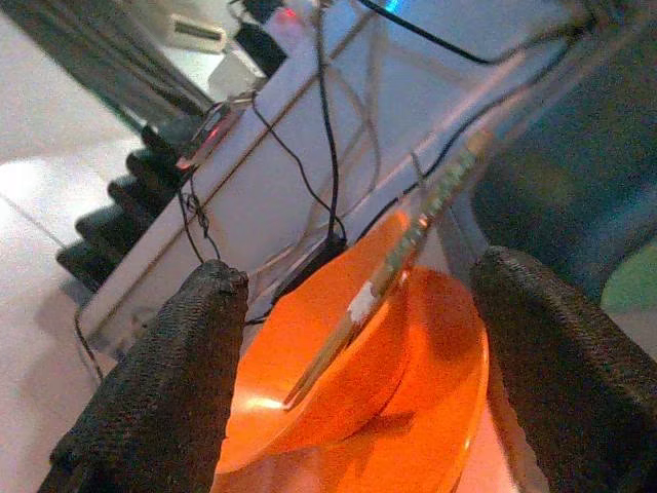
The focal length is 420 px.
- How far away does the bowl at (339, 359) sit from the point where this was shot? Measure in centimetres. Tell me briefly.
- From the viewpoint of this photo, the bowl at (339, 359) is 18.0 centimetres away.
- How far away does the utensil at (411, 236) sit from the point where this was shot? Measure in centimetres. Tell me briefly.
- From the viewpoint of this photo, the utensil at (411, 236) is 18.6 centimetres away.
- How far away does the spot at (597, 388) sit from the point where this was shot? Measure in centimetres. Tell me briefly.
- From the viewpoint of this photo, the spot at (597, 388) is 6.3 centimetres away.
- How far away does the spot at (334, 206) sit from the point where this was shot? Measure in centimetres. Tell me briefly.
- From the viewpoint of this photo, the spot at (334, 206) is 52.6 centimetres away.
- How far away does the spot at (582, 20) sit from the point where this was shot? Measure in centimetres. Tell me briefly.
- From the viewpoint of this photo, the spot at (582, 20) is 43.9 centimetres away.
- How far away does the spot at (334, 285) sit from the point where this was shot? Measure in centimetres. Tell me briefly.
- From the viewpoint of this photo, the spot at (334, 285) is 33.5 centimetres away.
